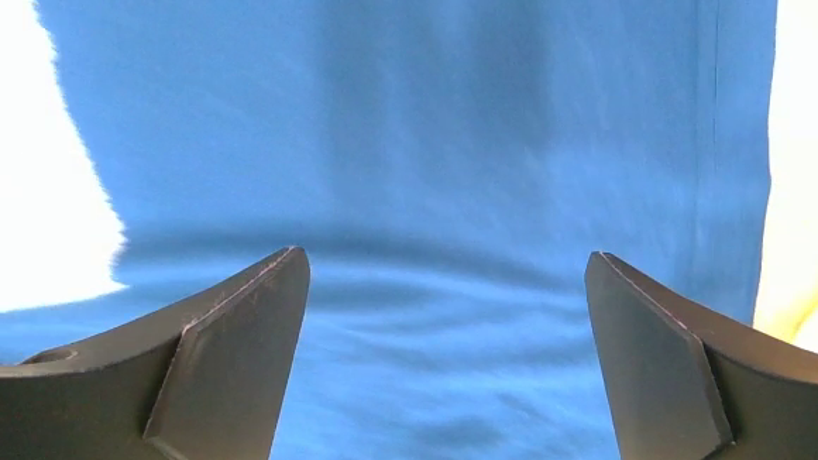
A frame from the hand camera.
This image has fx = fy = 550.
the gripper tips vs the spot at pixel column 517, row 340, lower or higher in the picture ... higher
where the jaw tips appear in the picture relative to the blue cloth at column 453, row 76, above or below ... below
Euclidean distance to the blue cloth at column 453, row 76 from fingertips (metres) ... 0.086
